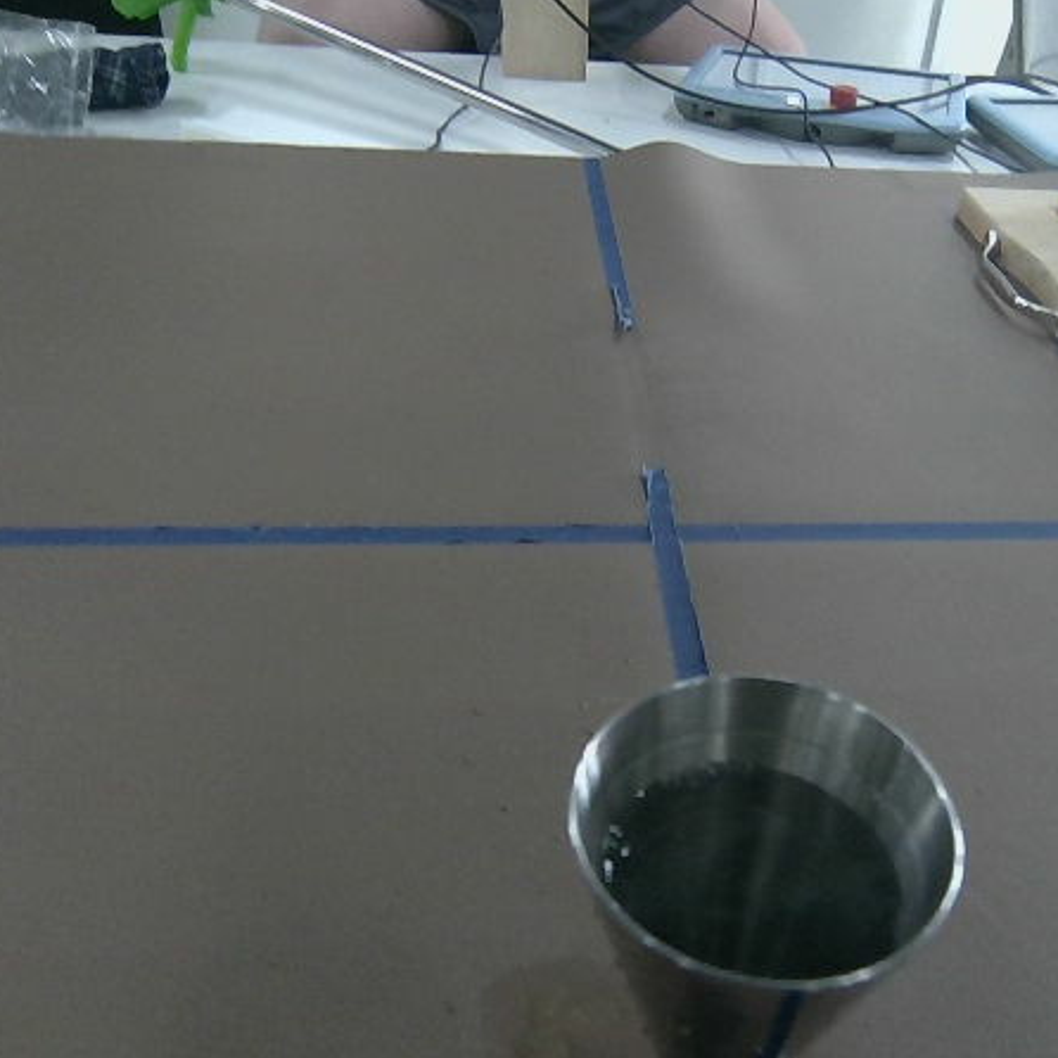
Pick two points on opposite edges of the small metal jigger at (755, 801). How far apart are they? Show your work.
True size ≈ 4.7 cm
Opposite edges: (713, 676), (829, 1022)
Apparent size = √((829 - 713)² + (1022 - 676)²) = 365 px
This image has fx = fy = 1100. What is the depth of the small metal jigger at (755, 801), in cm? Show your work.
Distance from the camera = focal length × true size / apparent size = 1100 × 4.7 / 365 = 14.2 cm
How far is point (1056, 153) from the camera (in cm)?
105.3
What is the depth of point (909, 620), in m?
0.354
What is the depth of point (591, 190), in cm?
65.3
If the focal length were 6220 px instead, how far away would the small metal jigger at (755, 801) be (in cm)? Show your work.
Distance from the camera = focal length × true size / apparent size = 6220 × 4.7 / 365 = 80.1 cm
